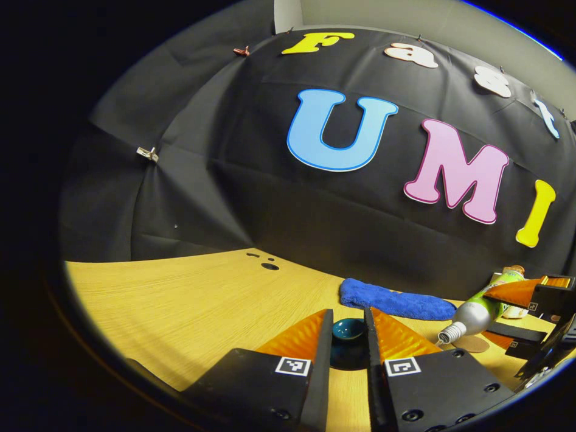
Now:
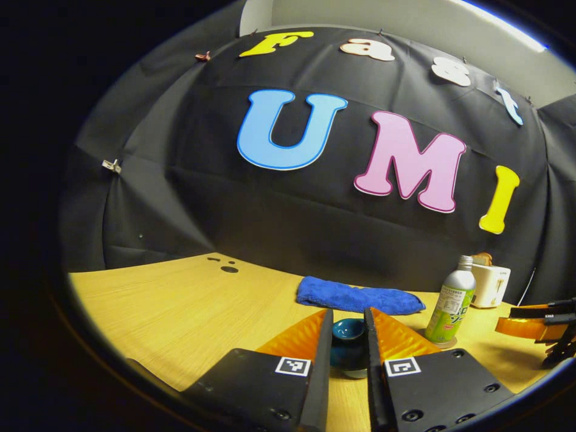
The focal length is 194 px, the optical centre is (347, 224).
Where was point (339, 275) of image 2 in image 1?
[380, 279]
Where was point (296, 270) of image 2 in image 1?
[337, 271]
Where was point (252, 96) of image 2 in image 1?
[301, 94]
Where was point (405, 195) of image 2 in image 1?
[452, 204]
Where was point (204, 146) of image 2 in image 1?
[250, 142]
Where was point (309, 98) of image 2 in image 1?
[361, 101]
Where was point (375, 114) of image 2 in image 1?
[425, 122]
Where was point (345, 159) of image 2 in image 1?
[395, 164]
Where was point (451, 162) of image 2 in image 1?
[495, 174]
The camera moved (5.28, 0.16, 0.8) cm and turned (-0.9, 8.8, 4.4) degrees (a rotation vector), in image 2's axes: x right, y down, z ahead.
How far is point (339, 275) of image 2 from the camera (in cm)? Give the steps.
In image 1: (380, 279)
Lens distortion: too large to triangulate
Depth by eye ≈ 60.3 cm
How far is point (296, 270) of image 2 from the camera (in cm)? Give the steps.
In image 1: (337, 271)
Lens distortion: too large to triangulate
Depth by eye ≈ 59.7 cm
